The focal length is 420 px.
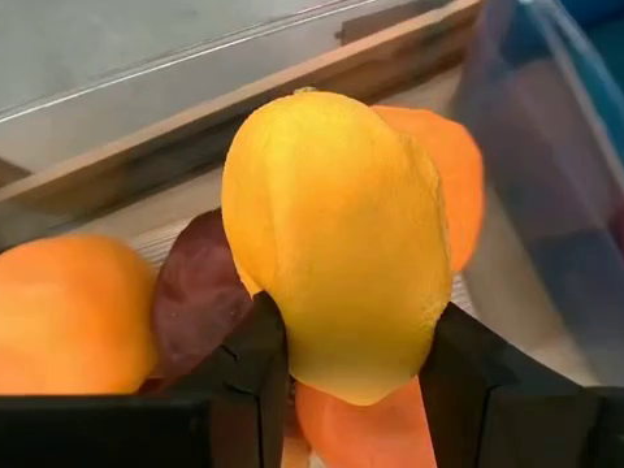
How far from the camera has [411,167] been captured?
0.09m

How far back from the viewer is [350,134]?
88 millimetres

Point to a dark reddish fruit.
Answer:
[195, 295]

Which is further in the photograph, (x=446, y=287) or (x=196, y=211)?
(x=196, y=211)

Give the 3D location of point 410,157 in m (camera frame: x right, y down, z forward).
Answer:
(0.021, -0.016, 0.090)

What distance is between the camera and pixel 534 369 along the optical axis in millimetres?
66

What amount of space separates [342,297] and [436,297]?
0.064 ft

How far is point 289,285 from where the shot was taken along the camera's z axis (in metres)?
0.09

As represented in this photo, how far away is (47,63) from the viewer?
1.18 meters

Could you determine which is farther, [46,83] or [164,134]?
[46,83]

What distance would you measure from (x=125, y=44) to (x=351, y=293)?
134.8 cm

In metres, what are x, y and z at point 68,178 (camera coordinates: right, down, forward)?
(-0.121, -0.027, 0.204)

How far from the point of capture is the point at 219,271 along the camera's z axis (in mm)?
150

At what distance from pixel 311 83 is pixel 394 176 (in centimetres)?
15.4

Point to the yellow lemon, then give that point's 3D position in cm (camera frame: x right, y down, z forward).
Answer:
(337, 241), at (0.5, 0.1, 8.6)

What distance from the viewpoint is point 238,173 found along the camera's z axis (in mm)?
101

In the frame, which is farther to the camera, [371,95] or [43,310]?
[371,95]

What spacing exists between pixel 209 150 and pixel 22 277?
11.1cm

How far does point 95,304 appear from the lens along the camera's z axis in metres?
0.15
